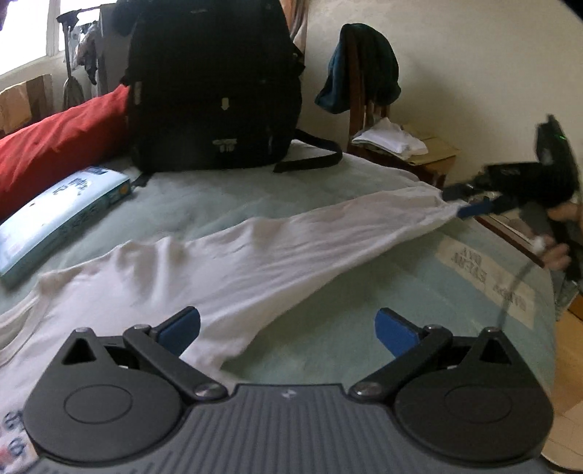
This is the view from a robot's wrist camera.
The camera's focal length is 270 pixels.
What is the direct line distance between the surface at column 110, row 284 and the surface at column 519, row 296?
Just about 45.9 cm.
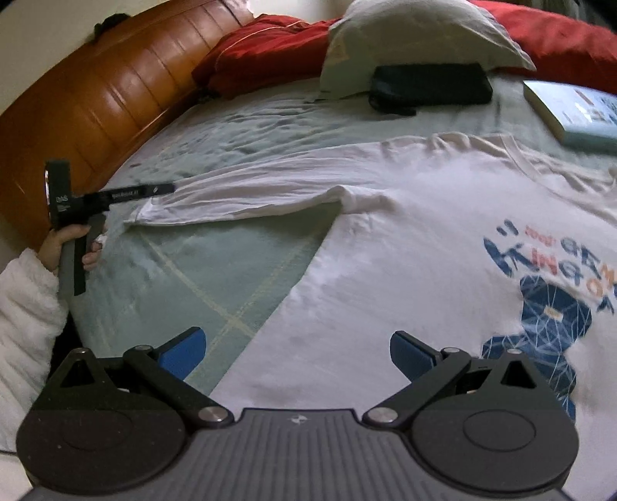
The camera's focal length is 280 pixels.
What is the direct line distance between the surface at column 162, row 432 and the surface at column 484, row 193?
Just about 29.1 cm.
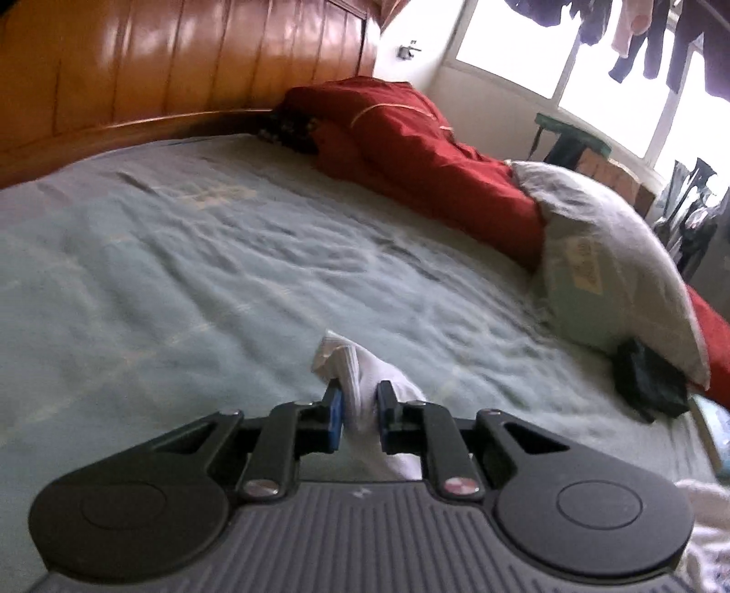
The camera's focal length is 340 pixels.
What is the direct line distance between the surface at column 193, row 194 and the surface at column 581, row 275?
Just about 58.4 cm.
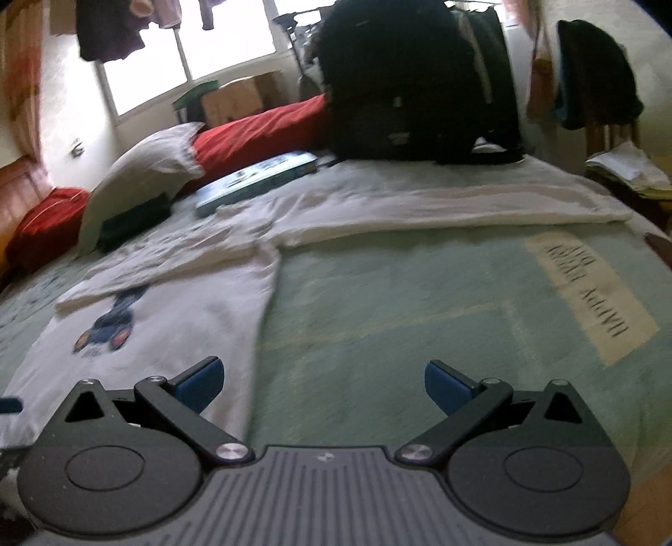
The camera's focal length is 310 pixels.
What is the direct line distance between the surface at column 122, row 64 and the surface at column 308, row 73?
Just about 175.9 cm.
